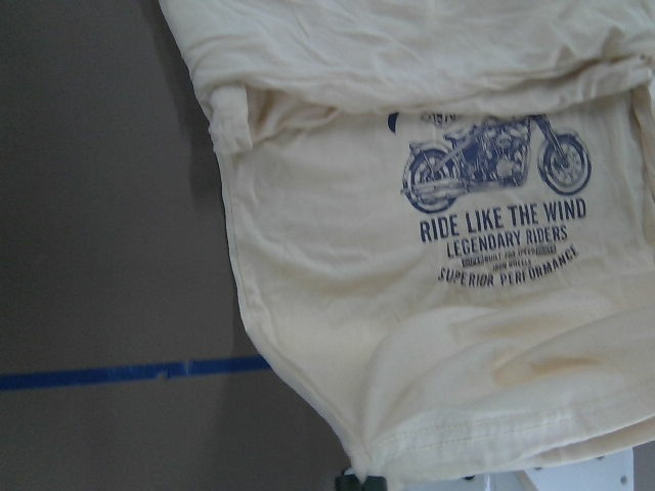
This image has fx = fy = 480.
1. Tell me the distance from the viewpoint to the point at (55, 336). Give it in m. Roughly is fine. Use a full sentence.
The camera is separated from the point at (55, 336) by 0.32 m.
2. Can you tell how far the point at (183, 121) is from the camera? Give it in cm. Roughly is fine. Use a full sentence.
Measured from the camera, the point at (183, 121) is 33 cm away.
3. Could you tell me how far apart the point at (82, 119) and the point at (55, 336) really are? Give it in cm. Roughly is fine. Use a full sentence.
From the point at (82, 119) to the point at (55, 336) it is 15 cm.
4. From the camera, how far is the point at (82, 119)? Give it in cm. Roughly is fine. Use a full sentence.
The point at (82, 119) has a depth from the camera of 32 cm.
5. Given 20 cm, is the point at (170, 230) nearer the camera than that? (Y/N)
N
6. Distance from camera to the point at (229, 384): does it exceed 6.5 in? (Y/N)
Y
